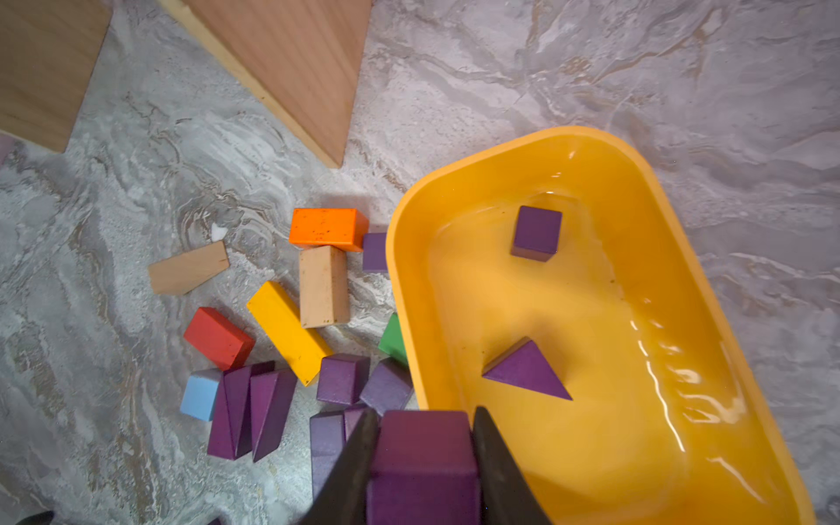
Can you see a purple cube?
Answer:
yes
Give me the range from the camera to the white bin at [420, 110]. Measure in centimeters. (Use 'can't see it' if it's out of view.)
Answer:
can't see it
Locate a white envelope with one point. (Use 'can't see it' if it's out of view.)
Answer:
can't see it
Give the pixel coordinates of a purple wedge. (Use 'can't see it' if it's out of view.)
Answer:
[529, 372]
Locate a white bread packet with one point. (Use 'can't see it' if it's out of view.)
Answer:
can't see it
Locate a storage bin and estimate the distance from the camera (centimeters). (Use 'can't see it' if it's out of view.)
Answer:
[403, 272], 19.7 cm
